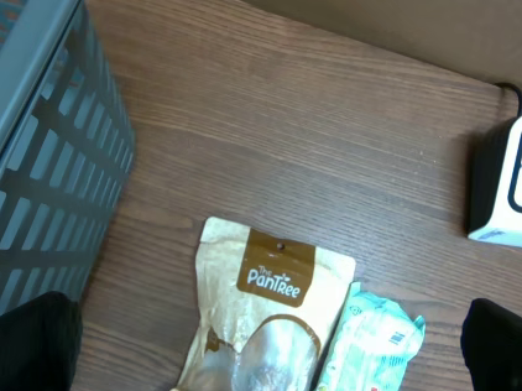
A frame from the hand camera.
Looking at the teal pack near (x=379, y=338) and the grey basket near (x=4, y=137), the one lying closer to the gripper's fingertips is the grey basket.
the on-screen vertical direction for getting the PanTree snack bag near (x=273, y=280) to the grey basket near (x=4, y=137) is up
The photo shows the PanTree snack bag near (x=273, y=280), relative to the grey basket near (x=4, y=137), on the right.
toward the PanTree snack bag near (x=273, y=280), the camera-relative depth direction for the grey basket near (x=4, y=137): farther
